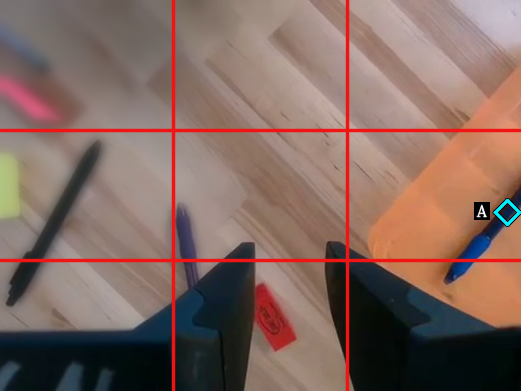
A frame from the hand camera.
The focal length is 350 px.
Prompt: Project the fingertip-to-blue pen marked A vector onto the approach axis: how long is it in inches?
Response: 5.9 inches

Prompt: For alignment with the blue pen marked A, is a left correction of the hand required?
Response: No

